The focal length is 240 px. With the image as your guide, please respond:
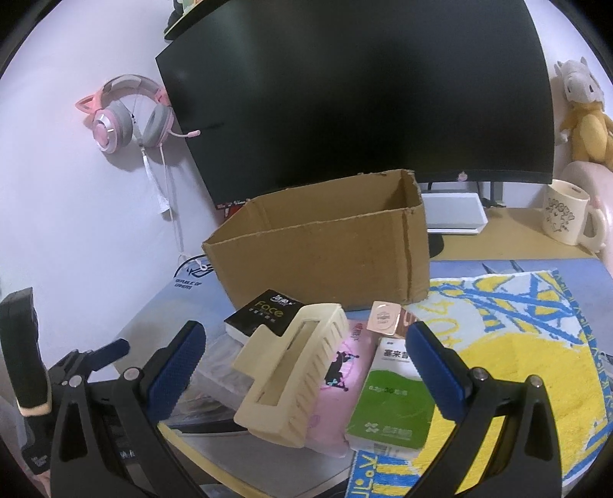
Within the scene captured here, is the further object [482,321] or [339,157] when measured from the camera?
[339,157]

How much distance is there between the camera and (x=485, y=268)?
233 mm

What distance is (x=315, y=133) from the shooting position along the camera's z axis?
300 millimetres

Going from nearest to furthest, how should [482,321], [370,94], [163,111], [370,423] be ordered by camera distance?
1. [370,423]
2. [482,321]
3. [370,94]
4. [163,111]

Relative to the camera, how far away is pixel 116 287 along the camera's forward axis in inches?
13.87

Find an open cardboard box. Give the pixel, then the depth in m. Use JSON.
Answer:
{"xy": [326, 257], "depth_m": 0.201}

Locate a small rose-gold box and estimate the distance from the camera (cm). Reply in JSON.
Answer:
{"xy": [387, 318], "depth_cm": 14.2}

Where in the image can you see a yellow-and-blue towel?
(517, 345)

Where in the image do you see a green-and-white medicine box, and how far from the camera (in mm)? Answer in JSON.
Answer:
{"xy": [391, 402], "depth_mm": 109}

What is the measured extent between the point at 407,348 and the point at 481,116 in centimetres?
29.7

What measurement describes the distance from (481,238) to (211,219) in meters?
0.60

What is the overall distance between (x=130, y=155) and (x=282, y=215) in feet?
1.21

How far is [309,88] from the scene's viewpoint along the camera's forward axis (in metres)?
0.26

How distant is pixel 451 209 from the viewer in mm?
295

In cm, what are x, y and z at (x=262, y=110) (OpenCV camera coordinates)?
(-6.2, -21.3, 29.8)

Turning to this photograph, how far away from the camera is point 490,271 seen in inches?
8.89

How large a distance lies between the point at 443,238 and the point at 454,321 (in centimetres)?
17.0

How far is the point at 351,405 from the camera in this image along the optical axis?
12.2cm

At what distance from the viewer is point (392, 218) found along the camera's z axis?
16.7cm

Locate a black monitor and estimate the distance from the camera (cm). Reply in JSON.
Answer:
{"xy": [356, 100], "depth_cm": 25.1}

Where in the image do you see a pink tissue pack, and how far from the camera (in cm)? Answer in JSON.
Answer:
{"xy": [341, 368], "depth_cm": 14.8}

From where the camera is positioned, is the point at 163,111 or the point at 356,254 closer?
the point at 356,254

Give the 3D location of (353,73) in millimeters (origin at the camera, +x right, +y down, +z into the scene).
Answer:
(61, -227, 228)
